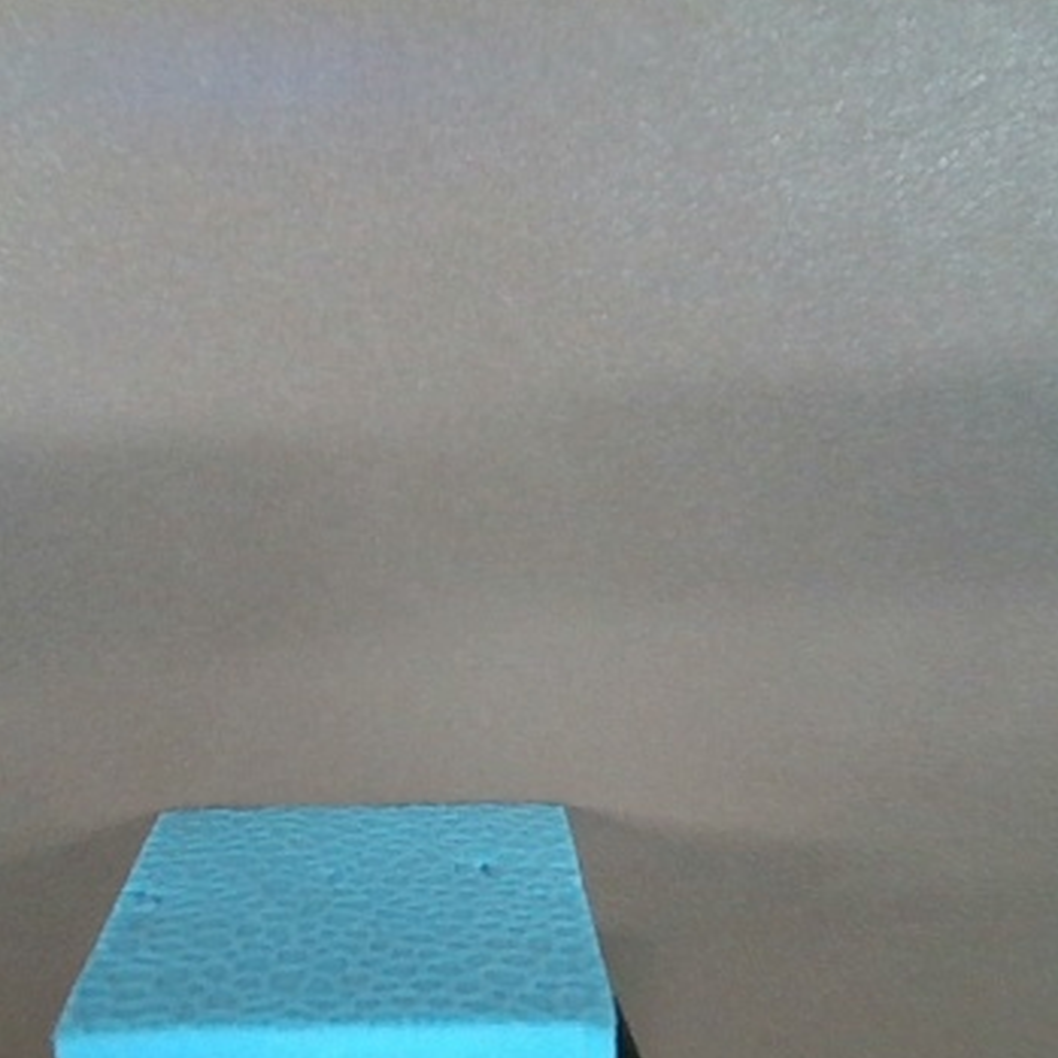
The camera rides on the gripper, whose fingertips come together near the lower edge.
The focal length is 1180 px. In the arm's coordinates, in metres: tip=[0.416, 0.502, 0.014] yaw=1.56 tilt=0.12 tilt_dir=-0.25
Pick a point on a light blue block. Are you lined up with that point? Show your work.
Light blue block: at (344, 956)
Going straight down, the gripper lands at: (360, 1041)
Offset right in the image ~ 0.001 m
Offset up in the image ~ 0.029 m
Image right, in the arm's axes = (cos(yaw), sin(yaw)) = (cos(1.56), sin(1.56)) = (0.011, 1.000)
Image up, in the arm's axes = (-sin(yaw), cos(yaw)) = (-1.000, 0.011)
Move = offset right * image right + offset up * image up = 0.001 * (0.011, 1.000) + 0.029 * (-1.000, 0.011) = (-0.029, 0.001) m
Target = tip + move = (0.416, 0.502) + (-0.029, 0.001) = (0.387, 0.503) m
Distance to move = sqrt((-0.029)**2 + 0.001**2) = 0.029 m
Lined up (within 0.02 m)? 0.029 >= 0.02, so no
